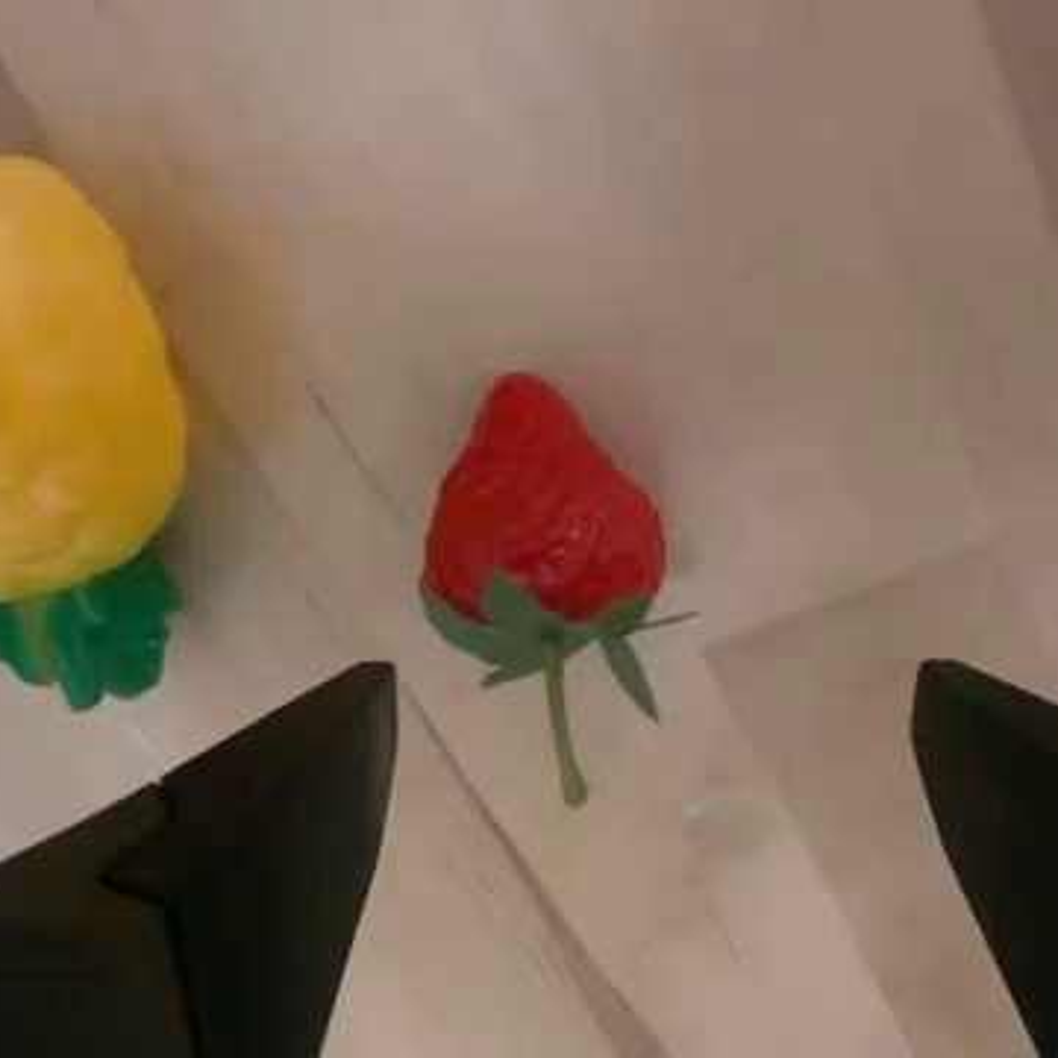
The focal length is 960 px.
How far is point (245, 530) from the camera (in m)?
0.150
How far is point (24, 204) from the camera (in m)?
0.105
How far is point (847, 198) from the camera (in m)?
0.121
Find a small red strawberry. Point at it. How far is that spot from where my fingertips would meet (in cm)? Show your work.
Where the fingertips would meet: pixel (674, 700), depth ≈ 10.9 cm
Small red strawberry: pixel (545, 542), depth ≈ 11.3 cm
Forward = object depth - fingertip depth = 11.3 - 10.9 = 0.4 cm
Right of the fingertips ≈ -1.5 cm
Down from the fingertips ≈ -1.8 cm
Straight-line distance = sqrt(forward^2 + right^2 + down^2) = sqrt(0.4^2 + (-1.5)^2 + (-1.8)^2) = 2.4 cm
